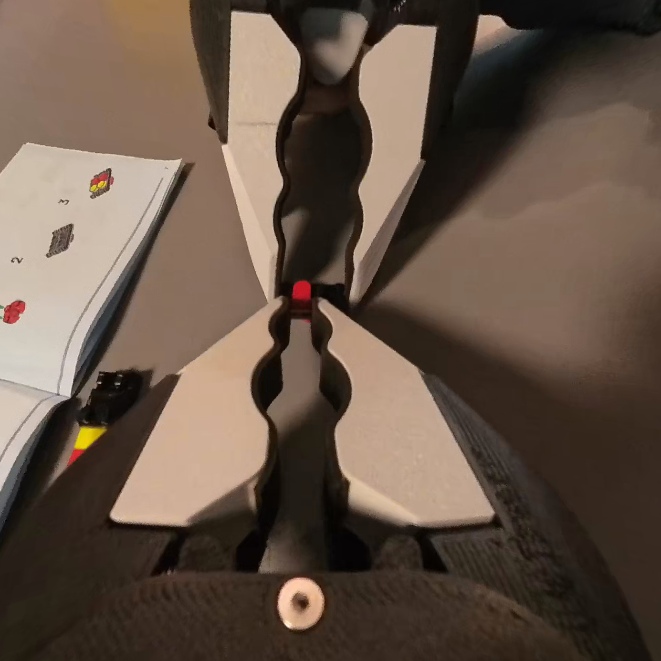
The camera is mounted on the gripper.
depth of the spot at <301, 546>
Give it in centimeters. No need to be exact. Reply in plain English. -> The spot at <301, 546> is at a depth of 13 centimetres.
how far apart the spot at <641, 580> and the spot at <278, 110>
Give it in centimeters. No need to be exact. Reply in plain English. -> distance from the spot at <641, 580> to the spot at <278, 110> is roughly 20 centimetres
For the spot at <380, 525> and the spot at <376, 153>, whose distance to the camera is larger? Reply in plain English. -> Of the spot at <380, 525> and the spot at <376, 153>, the more distant from the viewpoint is the spot at <376, 153>.
